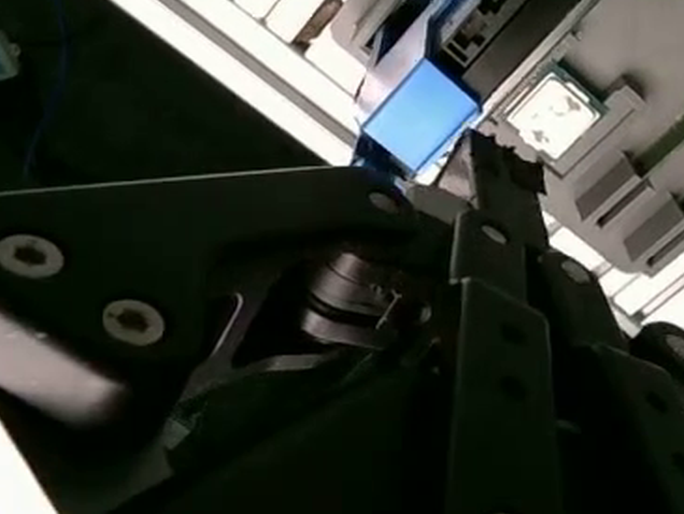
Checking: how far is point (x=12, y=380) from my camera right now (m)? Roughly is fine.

0.07 meters

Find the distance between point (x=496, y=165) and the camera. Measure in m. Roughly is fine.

0.15 meters

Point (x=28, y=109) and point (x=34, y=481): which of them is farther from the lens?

point (x=28, y=109)

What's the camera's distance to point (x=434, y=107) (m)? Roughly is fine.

0.19 meters

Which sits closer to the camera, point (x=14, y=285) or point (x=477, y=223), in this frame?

point (x=14, y=285)

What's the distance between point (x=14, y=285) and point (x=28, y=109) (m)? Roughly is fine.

1.33 meters

